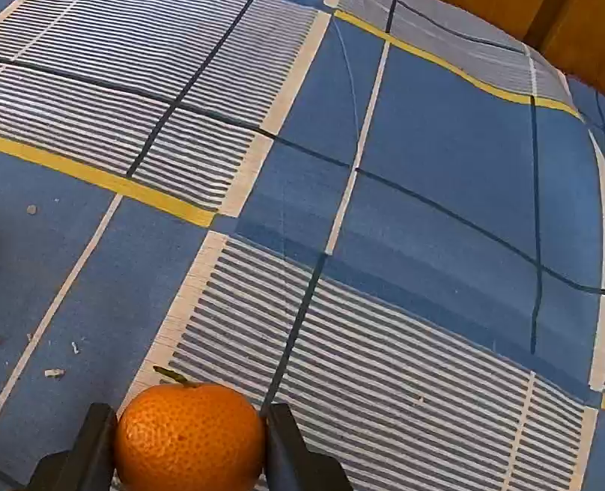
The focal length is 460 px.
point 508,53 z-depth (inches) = 10.3
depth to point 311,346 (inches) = 5.7
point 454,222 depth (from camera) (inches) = 7.3
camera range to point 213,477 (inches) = 3.6
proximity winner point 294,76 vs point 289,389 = point 289,389
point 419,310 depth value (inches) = 6.3
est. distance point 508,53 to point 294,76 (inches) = 6.2
